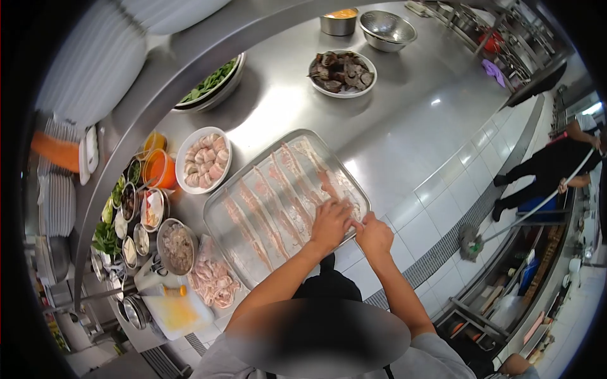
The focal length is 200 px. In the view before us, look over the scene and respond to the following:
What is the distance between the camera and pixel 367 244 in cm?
46.5

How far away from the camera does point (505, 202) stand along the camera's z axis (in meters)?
1.12

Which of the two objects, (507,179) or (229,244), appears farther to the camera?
(507,179)

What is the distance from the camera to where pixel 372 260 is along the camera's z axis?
44.3 cm

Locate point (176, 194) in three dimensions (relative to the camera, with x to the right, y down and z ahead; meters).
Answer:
(-0.528, -0.024, 0.583)

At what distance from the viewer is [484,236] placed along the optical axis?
120.9cm

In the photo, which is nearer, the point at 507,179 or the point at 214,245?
the point at 214,245

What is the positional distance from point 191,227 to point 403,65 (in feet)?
3.36

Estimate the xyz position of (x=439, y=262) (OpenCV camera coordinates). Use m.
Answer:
(1.025, 0.517, 1.349)

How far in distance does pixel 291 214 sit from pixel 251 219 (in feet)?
0.41

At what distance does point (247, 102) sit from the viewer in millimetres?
616

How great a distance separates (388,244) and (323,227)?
0.17m

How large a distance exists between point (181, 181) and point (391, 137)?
0.72m

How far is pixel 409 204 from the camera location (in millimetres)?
1428

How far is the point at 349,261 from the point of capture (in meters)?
1.42

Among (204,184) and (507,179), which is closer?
(204,184)

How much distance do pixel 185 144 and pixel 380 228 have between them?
0.69 m

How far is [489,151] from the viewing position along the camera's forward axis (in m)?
1.30

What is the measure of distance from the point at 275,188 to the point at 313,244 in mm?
209

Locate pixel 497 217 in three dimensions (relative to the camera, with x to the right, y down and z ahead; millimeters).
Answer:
(1592, 144, 1173)

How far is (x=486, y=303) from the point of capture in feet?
2.91
